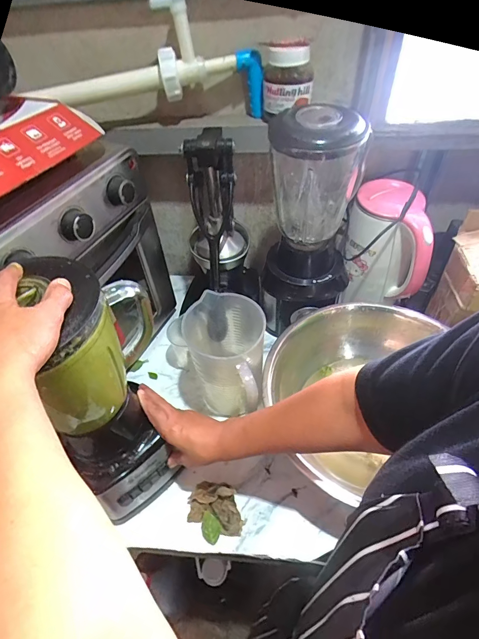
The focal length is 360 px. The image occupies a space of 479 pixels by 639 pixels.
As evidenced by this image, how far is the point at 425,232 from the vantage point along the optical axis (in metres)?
0.622

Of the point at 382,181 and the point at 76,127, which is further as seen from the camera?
the point at 382,181

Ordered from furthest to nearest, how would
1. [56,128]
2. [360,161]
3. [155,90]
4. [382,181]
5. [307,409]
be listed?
[382,181], [155,90], [360,161], [56,128], [307,409]

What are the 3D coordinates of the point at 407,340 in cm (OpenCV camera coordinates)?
(30.3, 3.7, 64.6)

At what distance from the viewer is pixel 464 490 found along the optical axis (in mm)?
161

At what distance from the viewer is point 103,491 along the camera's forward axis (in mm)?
487

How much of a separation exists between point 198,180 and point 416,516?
0.548 metres

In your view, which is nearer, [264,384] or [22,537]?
[22,537]

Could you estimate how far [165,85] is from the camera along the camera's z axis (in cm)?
57.5

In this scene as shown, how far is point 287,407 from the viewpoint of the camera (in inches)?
16.37

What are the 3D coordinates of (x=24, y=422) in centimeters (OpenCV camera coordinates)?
(-12.7, 6.1, 21.1)

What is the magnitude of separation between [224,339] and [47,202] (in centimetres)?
37.2

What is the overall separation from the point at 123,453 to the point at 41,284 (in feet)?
0.902

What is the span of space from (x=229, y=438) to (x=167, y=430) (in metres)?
0.095

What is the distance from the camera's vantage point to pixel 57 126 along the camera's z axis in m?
0.460

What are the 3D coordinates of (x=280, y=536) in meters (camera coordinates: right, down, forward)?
(0.062, 0.326, 0.539)

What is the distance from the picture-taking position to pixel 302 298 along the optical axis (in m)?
0.667

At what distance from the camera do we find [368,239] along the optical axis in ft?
2.237

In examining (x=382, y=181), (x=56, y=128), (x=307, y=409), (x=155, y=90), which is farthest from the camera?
(x=382, y=181)

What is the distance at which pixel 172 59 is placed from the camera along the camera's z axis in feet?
1.784

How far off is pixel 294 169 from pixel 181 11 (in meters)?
0.289

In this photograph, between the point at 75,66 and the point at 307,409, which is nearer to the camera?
the point at 307,409

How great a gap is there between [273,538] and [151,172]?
732 mm
